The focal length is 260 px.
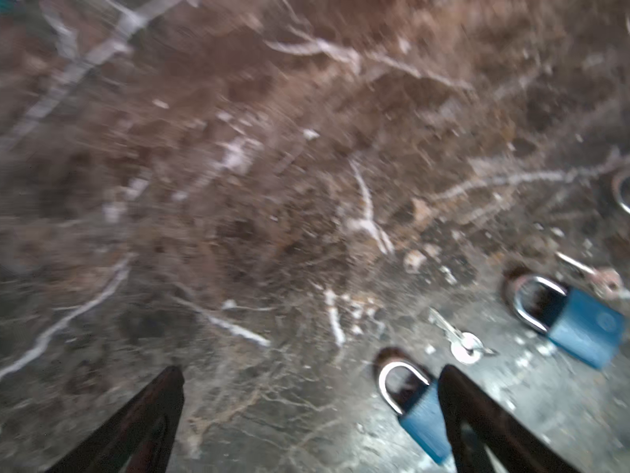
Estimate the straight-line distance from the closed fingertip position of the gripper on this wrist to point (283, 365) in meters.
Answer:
0.114

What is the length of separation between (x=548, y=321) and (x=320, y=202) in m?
0.171

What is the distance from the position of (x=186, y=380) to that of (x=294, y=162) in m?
0.180

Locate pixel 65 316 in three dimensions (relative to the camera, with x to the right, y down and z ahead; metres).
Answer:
(-0.209, 0.063, 0.218)

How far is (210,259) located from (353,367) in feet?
0.437

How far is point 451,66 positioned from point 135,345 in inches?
12.74

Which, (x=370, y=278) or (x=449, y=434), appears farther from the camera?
(x=370, y=278)

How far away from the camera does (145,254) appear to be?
0.709ft

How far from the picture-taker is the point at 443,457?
175mm

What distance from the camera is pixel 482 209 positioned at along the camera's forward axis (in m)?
0.197

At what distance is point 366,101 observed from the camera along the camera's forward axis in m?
0.210

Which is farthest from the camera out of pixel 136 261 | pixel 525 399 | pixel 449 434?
pixel 136 261

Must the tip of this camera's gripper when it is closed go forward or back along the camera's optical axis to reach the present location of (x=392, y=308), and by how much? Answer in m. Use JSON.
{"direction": "forward", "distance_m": 0.101}

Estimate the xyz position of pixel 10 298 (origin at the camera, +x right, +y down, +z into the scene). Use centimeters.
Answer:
(-26.4, 5.0, 22.4)

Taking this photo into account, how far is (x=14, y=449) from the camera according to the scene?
21.3cm

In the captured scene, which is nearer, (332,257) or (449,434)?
(449,434)

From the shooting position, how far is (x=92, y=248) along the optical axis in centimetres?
22.1

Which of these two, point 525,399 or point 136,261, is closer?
point 525,399

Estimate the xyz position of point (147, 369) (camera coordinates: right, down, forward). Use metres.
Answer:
(-0.133, 0.098, 0.209)

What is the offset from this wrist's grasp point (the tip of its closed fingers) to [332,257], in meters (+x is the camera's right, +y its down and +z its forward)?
(0.017, -0.033, 0.107)

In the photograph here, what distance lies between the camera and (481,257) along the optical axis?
0.194 meters

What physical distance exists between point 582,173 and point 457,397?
0.201 meters

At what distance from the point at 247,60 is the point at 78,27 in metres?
0.174

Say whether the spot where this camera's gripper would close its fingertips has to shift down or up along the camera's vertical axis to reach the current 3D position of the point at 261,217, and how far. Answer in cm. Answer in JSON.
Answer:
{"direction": "up", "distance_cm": 6.3}

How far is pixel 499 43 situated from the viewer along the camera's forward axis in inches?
8.06

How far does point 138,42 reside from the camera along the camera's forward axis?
0.762 feet

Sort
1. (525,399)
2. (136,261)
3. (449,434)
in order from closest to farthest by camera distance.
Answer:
(449,434) → (525,399) → (136,261)
